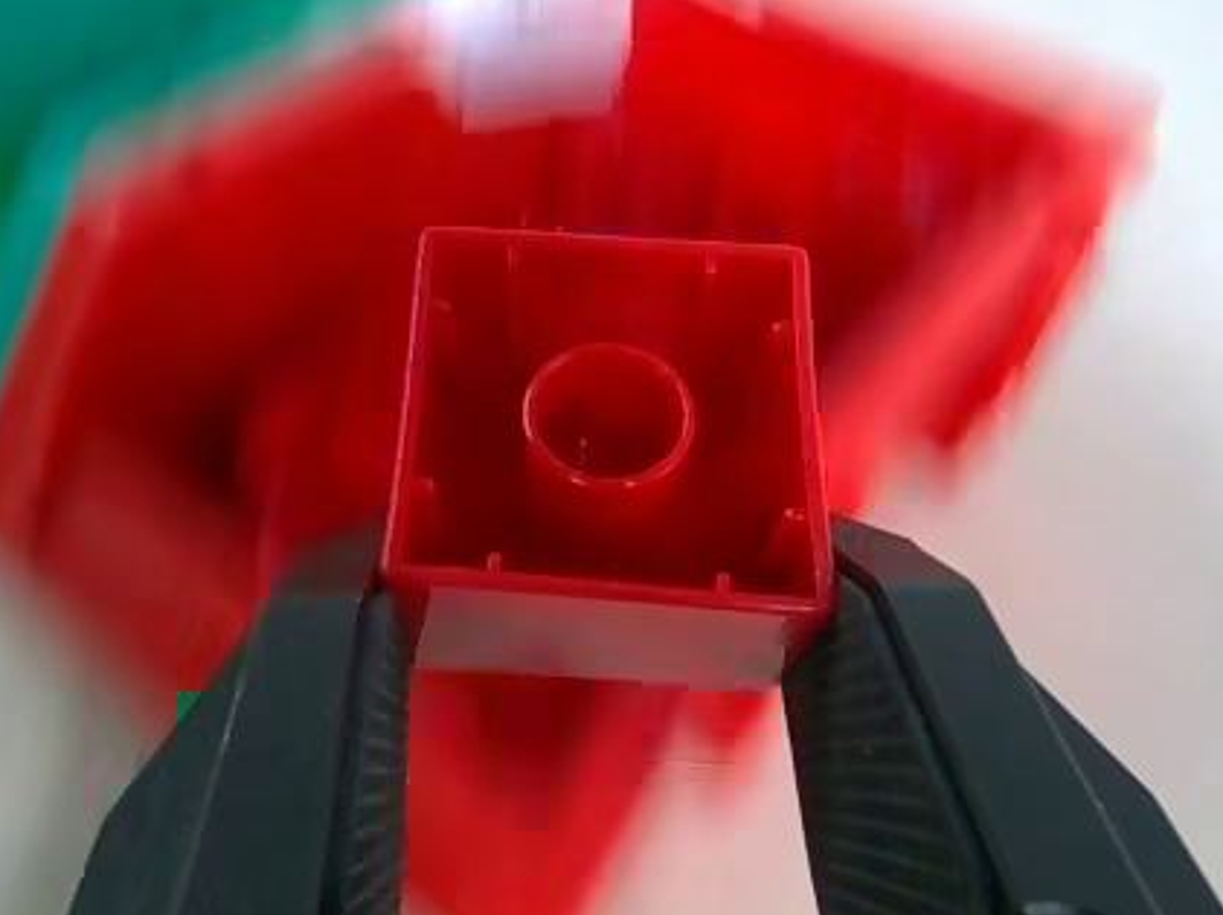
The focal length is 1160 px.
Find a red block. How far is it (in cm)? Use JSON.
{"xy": [611, 501], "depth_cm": 8.8}
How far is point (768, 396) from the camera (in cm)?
9.3
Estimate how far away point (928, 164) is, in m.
0.22
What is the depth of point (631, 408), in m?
0.10
